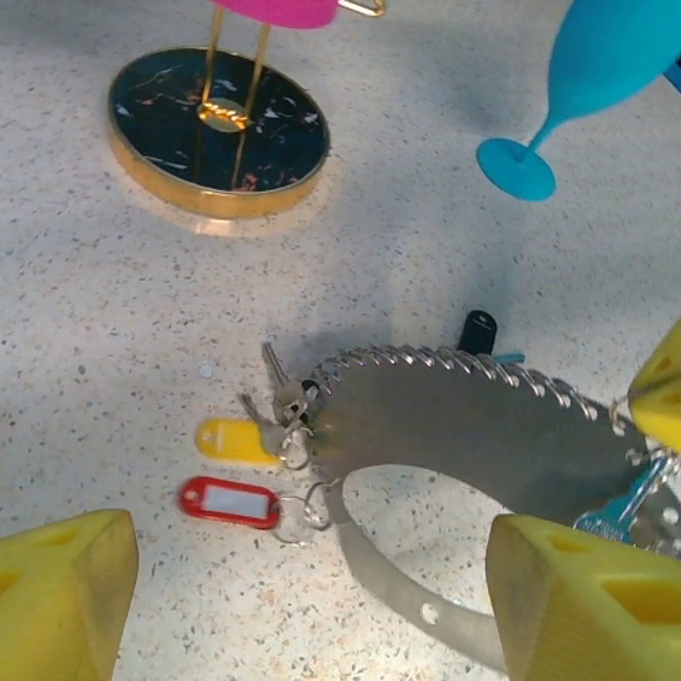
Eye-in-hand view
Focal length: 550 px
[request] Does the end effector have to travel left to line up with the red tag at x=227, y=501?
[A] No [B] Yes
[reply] [B]
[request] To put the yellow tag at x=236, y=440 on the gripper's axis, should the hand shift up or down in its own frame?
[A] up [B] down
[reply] [B]
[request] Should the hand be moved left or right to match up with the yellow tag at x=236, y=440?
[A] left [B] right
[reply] [A]
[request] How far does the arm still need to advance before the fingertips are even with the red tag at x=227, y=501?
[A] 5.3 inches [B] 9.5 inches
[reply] [A]
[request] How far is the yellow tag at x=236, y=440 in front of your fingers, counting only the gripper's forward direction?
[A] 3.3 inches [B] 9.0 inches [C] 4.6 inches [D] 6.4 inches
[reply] [D]
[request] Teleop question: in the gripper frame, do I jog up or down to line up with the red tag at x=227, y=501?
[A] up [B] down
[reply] [B]
